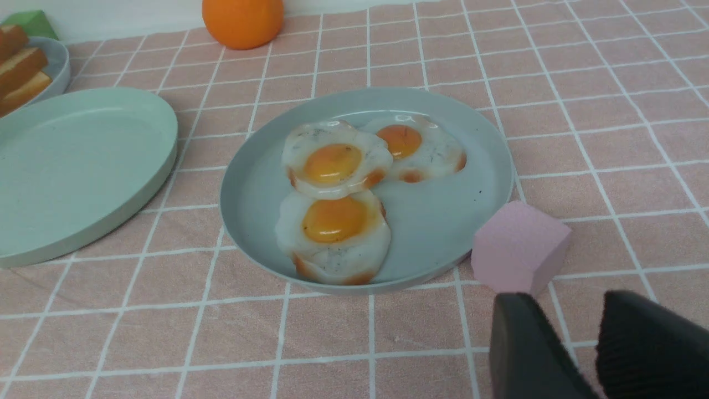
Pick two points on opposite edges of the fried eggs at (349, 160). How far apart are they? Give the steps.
Real size ≈ 7.8 cm
Edge pixels: (281, 160), (392, 160)
Size in the image = 392 - 281 = 111 px
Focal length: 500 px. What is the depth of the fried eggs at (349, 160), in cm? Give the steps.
Depth = focal length · real size / size in the image = 500 · 7.8 / 111 = 35.1 cm
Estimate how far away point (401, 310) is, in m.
0.267
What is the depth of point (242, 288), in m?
0.290
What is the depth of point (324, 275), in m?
0.280
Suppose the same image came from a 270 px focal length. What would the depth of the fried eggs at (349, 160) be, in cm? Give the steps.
Depth = focal length · real size / size in the image = 270 · 7.8 / 111 = 19.0 cm
